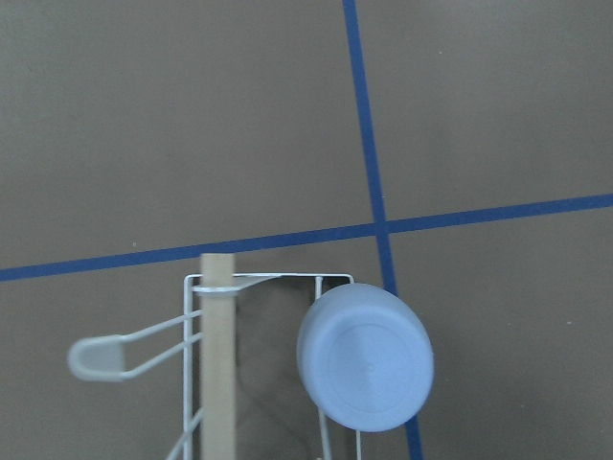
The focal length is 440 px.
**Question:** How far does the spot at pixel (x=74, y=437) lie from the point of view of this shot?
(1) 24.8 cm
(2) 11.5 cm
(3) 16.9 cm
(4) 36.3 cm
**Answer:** 4

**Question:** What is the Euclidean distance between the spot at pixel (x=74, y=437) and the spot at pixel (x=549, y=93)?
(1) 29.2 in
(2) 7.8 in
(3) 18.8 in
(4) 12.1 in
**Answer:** 3

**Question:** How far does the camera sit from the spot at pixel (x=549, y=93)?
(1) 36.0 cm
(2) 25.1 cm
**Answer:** 1

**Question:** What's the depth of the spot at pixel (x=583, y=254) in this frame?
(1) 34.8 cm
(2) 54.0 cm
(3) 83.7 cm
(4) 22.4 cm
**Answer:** 1

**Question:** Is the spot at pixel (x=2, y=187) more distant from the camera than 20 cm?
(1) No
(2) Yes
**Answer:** 2

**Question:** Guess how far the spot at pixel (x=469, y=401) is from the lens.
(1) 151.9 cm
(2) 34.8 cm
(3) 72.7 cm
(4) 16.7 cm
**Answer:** 2

